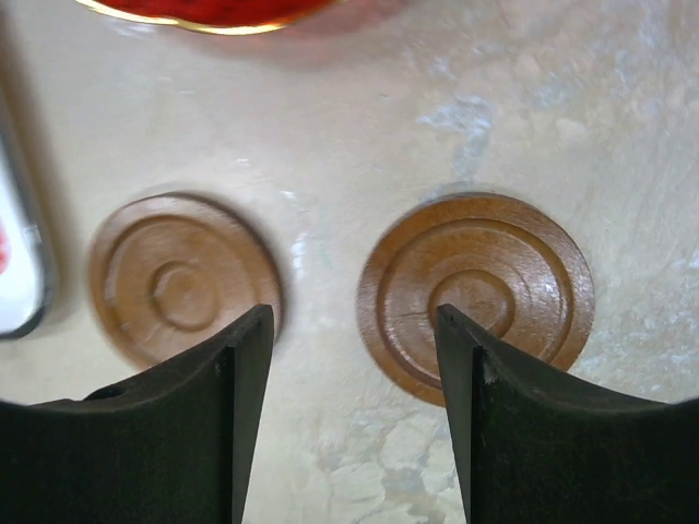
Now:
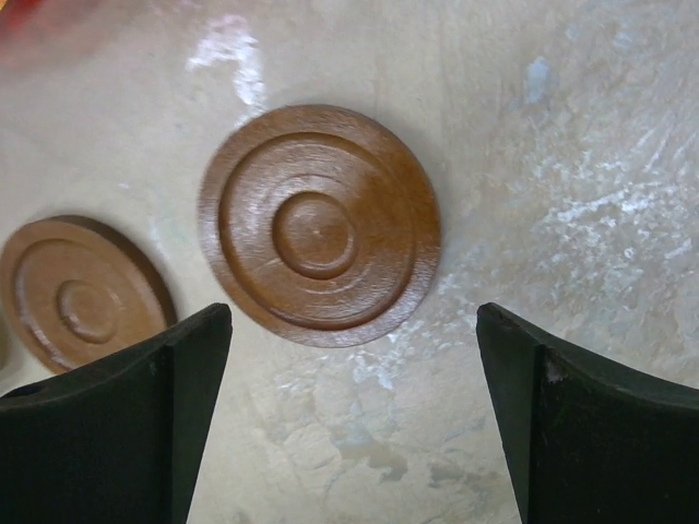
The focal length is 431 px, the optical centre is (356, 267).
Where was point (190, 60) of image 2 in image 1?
[420, 117]
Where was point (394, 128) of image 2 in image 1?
[576, 245]
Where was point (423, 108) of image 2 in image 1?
[607, 239]
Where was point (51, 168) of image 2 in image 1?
[213, 149]
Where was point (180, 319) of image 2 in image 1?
[283, 333]
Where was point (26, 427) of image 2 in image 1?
on the gripper
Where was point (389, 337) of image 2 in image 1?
hidden
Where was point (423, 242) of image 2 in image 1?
[562, 345]
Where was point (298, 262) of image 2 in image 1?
hidden
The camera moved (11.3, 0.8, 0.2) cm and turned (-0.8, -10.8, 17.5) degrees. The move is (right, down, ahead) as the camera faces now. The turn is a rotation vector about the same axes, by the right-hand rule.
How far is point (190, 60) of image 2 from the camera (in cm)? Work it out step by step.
In image 1: (420, 117)
Lens distortion: small
Corrected for the turn = (420, 117) rotated by (0.8, 10.8, -17.5) degrees = (453, 79)
Parallax in x = 453 − 190 = 263 px
Pixels from centre = 453 − 356 = 97 px
Depth = (focal length × move right − pixels from centre × move ahead) ÷ parallax = (431 × 11.3 − 97 × 0.2) ÷ 263 = (4870.3 − 19.4) ÷ 263 = 4850.9 ÷ 263 = 18.4 cm
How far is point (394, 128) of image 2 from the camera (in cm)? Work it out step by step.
In image 1: (576, 245)
Lens distortion: small
Corrected for the turn = (576, 245) rotated by (0.8, 10.8, -17.5) degrees = (669, 149)
Parallax in x = 669 − 394 = 275 px
Pixels from centre = 669 − 356 = 313 px
Depth = (focal length × move right − pixels from centre × move ahead) ÷ parallax = (431 × 11.3 − 313 × 0.2) ÷ 275 = (4870.3 − 62.6) ÷ 275 = 4807.7 ÷ 275 = 17.5 cm
